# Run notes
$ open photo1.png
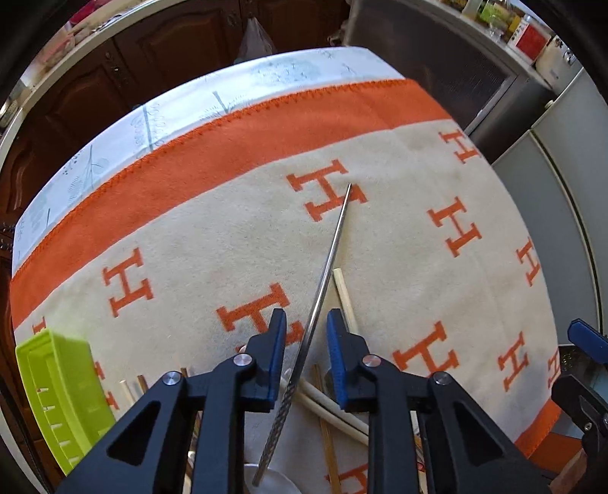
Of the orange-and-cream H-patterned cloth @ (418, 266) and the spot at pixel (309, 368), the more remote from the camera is the orange-and-cream H-patterned cloth @ (418, 266).
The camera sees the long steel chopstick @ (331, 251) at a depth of 161 millimetres.
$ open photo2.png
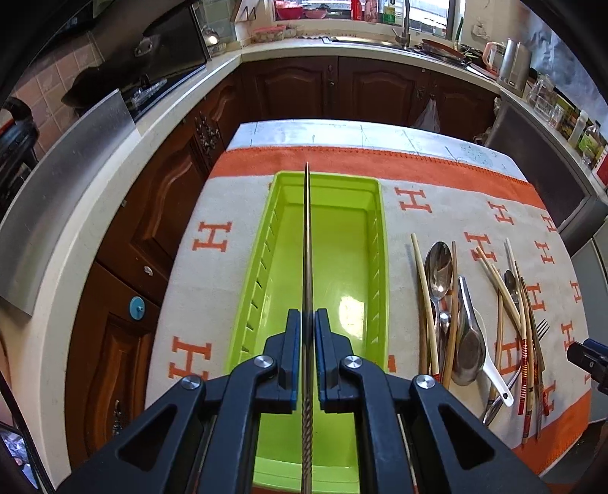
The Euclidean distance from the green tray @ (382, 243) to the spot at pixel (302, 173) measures 120 millimetres.
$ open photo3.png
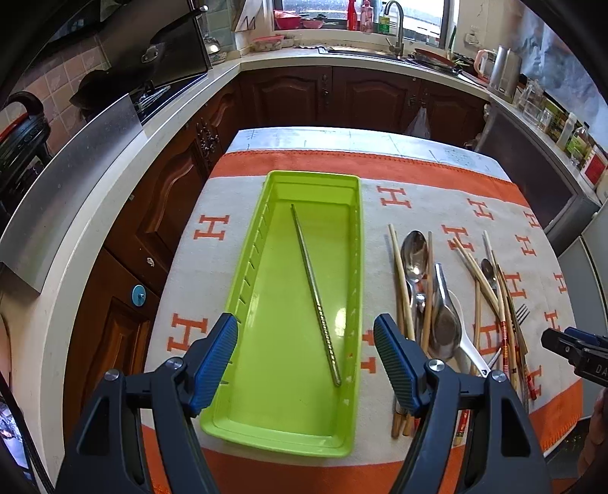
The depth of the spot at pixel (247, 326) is 226 millimetres.
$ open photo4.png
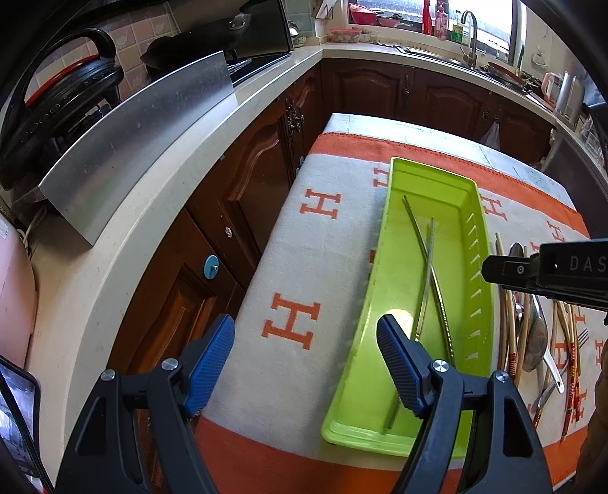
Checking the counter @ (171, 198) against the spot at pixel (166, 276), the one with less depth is the counter @ (171, 198).
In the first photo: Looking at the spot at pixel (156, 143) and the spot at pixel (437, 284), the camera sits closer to the spot at pixel (437, 284).
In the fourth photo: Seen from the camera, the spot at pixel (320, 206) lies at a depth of 282 millimetres.
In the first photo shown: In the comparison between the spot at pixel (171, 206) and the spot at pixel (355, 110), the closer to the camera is the spot at pixel (171, 206).
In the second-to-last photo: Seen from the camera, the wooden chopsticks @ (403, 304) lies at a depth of 228 millimetres.
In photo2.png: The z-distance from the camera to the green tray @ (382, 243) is 203 millimetres.
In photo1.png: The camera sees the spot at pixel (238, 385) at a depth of 71 millimetres.
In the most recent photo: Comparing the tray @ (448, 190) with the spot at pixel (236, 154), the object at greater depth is the spot at pixel (236, 154).
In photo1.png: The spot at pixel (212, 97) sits 207 millimetres from the camera.
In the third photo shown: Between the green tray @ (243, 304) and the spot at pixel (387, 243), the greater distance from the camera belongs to the spot at pixel (387, 243).
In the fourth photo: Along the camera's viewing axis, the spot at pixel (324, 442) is 149 millimetres out.
